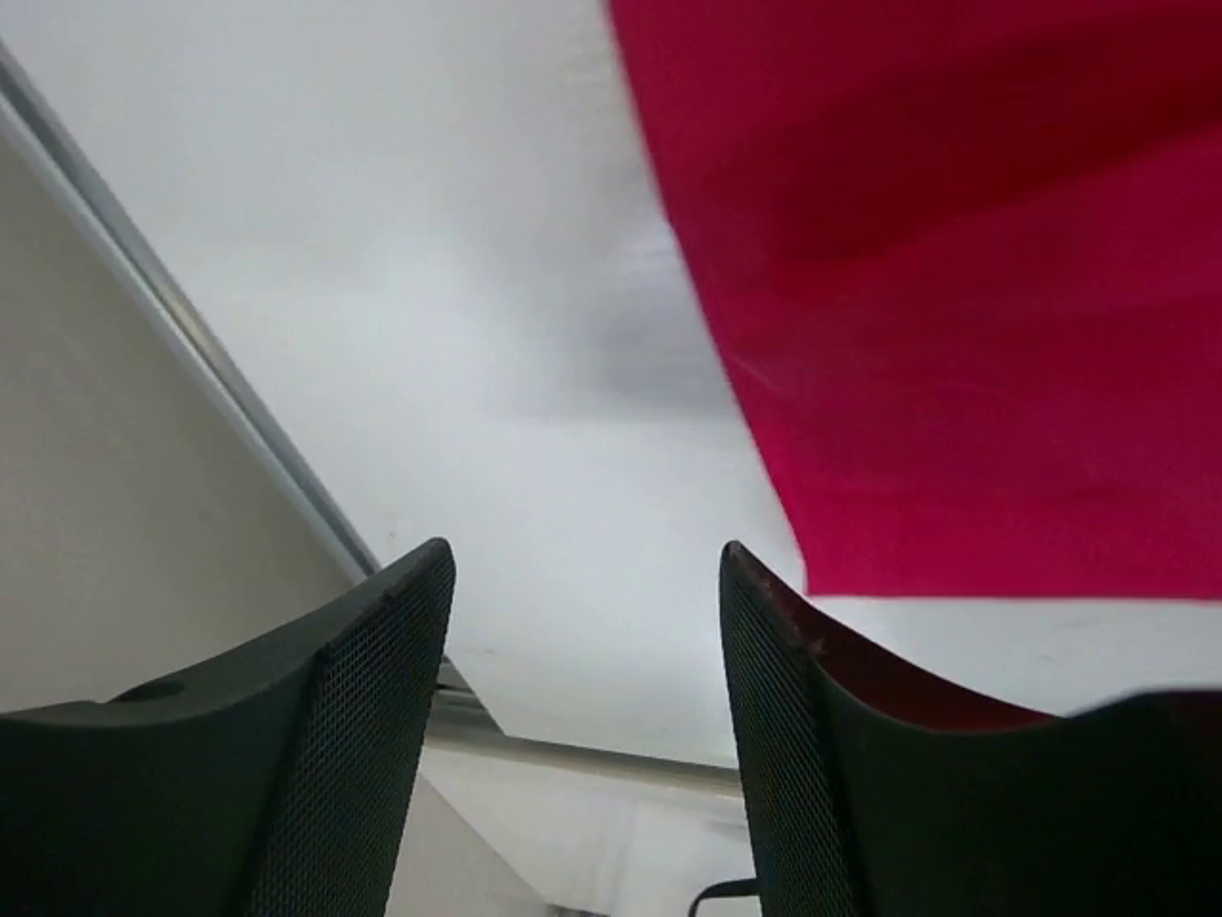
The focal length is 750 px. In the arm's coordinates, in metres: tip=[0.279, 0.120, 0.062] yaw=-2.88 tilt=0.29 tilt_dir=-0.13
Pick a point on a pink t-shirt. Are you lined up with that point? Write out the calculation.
Pink t-shirt: pixel (955, 287)
Where the gripper would land: (646, 387)
Gap right in the picture ≈ 0.062 m
Gap up in the picture ≈ 0.040 m
Picture right, in the arm's axes = (cos(yaw), sin(yaw)) = (cos(-2.88), sin(-2.88)) = (-0.966, -0.259)
Picture up, in the arm's axes = (-sin(yaw), cos(yaw)) = (0.259, -0.966)
Move = gap right × picture right + gap up × picture up = 0.062 × (-0.966, -0.259) + 0.040 × (0.259, -0.966) = (-0.050, -0.055) m
Target = tip + move = (0.279, 0.120) + (-0.050, -0.055) = (0.229, 0.065) m
Distance to move = √((-0.050)² + (-0.055)²) = 0.074 m
Lined up (within 0.02 m)? 0.074 ≥ 0.02, so no
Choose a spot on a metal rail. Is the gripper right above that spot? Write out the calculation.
Metal rail: pixel (193, 363)
Where the gripper would land: (646, 387)
Gap right in the picture ≈ -0.146 m
Gap up in the picture ≈ -0.024 m (measured in the arm's xy plane; from this camera angle, the point appears above the landing spot)
Picture right, in the arm's axes = (cos(yaw), sin(yaw)) = (cos(-2.88), sin(-2.88)) = (-0.966, -0.259)
Picture up, in the arm's axes = (-sin(yaw), cos(yaw)) = (0.259, -0.966)
Move = gap right × picture right + gap up × picture up = -0.146 × (-0.966, -0.259) + (-0.024) × (0.259, -0.966) = (0.135, 0.061) m
Target = tip + move = (0.279, 0.120) + (0.135, 0.061) = (0.414, 0.181) m
Distance to move = √(0.135² + 0.061²) = 0.148 m
Lined up (within 0.02 m)? 0.148 ≥ 0.02, so no
